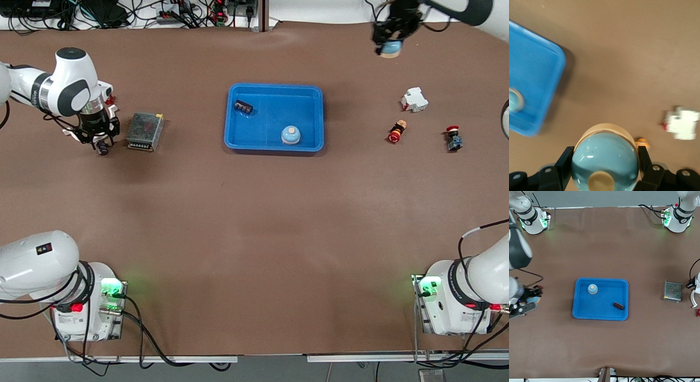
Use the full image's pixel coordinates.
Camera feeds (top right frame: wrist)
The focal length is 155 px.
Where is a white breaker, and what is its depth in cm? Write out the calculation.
Pixel: (681, 124)
Endpoints: (676, 139), (684, 106)
Span in pixels = √((684 - 676)² + (139 - 106)²) = 34 px
Actual span ≈ 8.4 cm
Distance = focal length × actual span / span in pixels = 155 × 8.4 / 34 = 38.3 cm
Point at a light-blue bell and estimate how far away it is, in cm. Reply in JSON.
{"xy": [607, 167], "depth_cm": 11.7}
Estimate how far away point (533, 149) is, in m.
0.464
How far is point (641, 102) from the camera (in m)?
0.406
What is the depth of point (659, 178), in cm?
9.9
